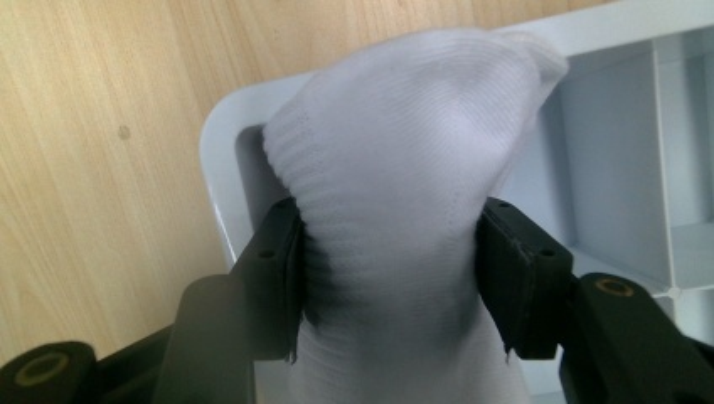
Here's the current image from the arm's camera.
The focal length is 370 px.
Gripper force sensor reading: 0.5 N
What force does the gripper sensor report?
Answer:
0.5 N
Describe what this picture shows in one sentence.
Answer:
A black gripper holds a white sock above a pale tray with compartments on a light wooden surface.
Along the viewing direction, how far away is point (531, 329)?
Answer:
The depth of point (531, 329) is 7.0 cm.
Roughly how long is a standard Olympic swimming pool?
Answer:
A standard Olympic swimming pool is 50 metres long.
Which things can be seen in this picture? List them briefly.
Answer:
White sock, gripper jaws, compartmented tray, wooden surface
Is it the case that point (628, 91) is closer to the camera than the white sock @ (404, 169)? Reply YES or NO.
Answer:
NO.
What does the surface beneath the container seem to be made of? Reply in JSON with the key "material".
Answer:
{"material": "wood"}
